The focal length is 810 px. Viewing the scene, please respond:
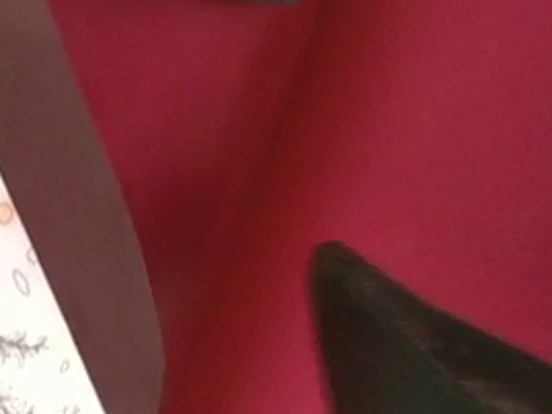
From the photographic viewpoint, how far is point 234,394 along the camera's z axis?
26.4 centimetres

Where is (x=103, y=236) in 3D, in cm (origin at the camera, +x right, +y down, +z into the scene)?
(-6.3, 1.1, 29.0)

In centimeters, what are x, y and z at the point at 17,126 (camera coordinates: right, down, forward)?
(-10.2, -3.2, 30.6)

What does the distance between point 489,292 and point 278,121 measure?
3.40 inches

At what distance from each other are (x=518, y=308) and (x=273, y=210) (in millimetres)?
80

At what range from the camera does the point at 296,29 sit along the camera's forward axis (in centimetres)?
28.3

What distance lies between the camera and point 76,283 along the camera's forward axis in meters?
0.289

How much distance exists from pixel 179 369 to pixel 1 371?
72mm

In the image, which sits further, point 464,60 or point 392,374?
point 464,60

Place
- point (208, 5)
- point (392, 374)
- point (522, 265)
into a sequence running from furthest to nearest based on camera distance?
point (208, 5) → point (522, 265) → point (392, 374)

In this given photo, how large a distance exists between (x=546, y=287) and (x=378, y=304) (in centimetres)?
14.8

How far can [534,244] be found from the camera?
0.250 metres

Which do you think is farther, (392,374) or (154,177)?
(154,177)

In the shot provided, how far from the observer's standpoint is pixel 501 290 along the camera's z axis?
250 millimetres

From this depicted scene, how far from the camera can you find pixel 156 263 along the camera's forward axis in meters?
0.282

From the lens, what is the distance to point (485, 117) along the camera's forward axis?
10.27 inches

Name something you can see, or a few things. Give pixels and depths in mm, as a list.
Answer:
- paper [479, 33]: 266 mm

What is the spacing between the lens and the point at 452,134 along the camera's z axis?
263 millimetres
